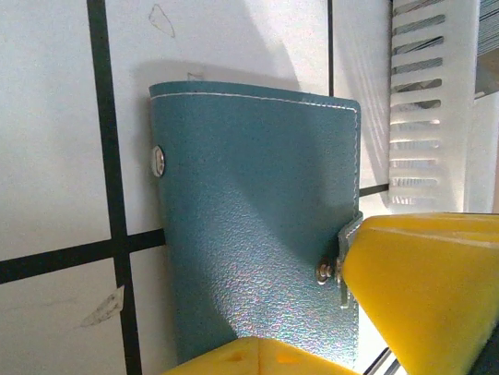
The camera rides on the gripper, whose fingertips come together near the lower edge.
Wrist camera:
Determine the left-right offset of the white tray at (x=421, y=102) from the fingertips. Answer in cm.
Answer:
right 8.4 cm
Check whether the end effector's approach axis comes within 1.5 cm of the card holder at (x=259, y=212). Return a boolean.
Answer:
false
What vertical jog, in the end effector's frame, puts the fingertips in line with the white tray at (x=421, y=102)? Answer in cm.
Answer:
up 4.6 cm
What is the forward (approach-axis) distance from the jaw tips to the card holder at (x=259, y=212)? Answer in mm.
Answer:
11 mm
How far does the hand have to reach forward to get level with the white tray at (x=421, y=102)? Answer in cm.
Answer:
12.0 cm
